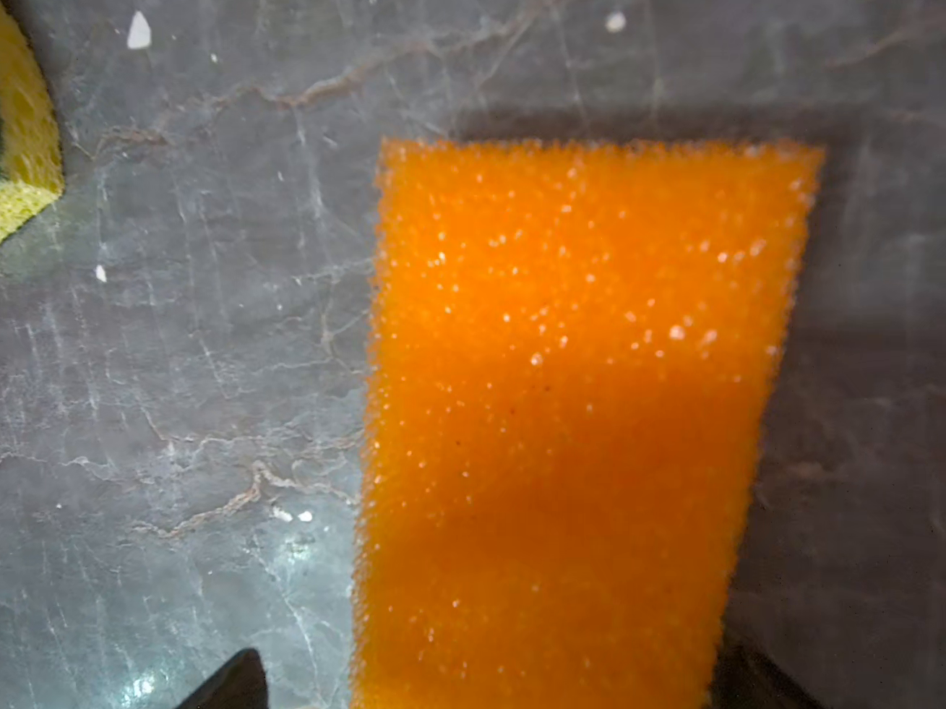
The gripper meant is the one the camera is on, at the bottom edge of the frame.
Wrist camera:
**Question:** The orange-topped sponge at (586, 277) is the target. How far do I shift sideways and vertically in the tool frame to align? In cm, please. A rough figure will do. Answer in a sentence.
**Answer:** The in-plane displacement from the gripper axis to the orange-topped sponge at (586, 277) amounts to 2 cm to the right and 7 cm up.

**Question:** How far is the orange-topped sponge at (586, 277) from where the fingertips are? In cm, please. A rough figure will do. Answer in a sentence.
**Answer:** Right now, the orange-topped sponge at (586, 277) is 7 cm from the gripper tips.

